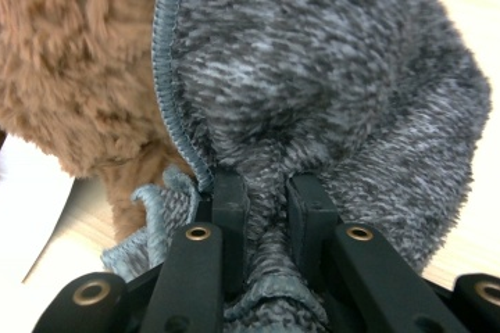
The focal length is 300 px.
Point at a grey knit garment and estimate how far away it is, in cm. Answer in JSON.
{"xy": [332, 88], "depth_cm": 8.3}
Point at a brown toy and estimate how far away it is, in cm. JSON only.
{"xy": [46, 67], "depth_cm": 10.4}
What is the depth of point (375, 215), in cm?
8.9
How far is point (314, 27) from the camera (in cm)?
7.7
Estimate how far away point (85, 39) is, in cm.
10.0
